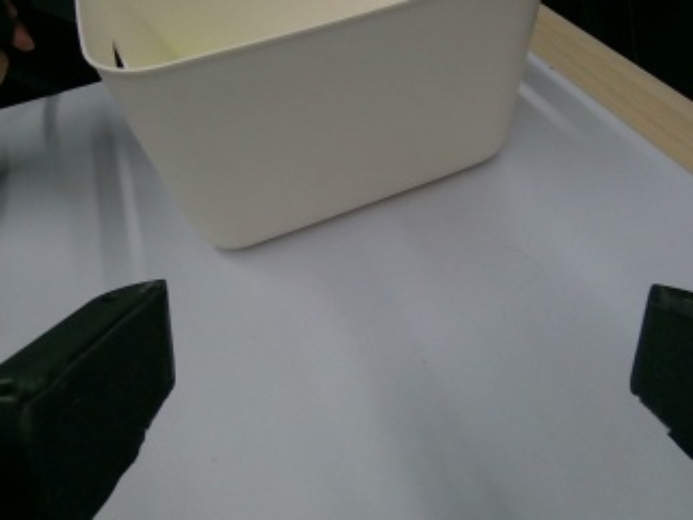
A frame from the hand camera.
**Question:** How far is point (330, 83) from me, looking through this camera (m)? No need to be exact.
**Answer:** 0.25

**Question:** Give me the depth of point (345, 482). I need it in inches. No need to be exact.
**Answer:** 9

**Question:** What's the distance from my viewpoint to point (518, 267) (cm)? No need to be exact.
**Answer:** 31

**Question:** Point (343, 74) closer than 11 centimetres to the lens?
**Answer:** no

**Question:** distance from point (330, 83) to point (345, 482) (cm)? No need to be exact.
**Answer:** 20

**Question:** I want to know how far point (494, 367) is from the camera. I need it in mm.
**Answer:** 266

